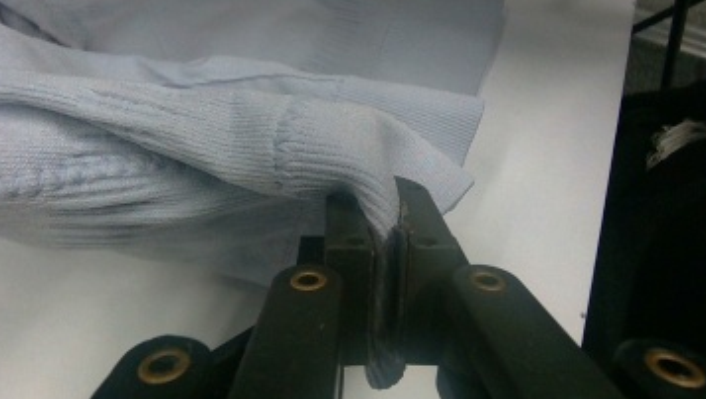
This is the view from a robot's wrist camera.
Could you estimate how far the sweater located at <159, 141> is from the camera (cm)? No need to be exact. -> 11
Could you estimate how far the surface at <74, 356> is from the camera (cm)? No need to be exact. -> 17
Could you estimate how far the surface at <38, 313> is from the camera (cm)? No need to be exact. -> 18
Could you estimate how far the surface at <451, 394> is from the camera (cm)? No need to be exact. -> 7
